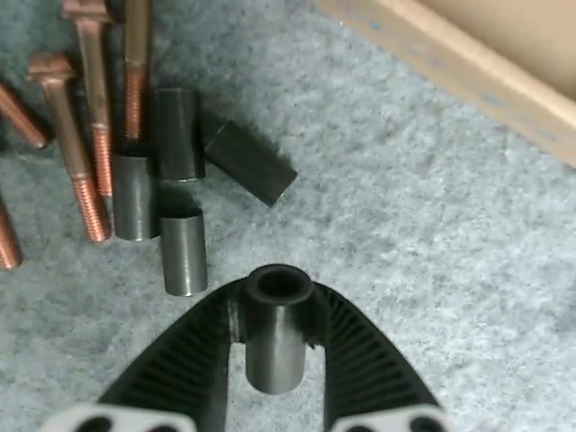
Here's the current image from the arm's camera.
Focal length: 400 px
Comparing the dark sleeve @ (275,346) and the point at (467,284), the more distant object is the point at (467,284).
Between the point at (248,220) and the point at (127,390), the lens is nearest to the point at (127,390).
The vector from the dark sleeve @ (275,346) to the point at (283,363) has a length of 0.7 cm.
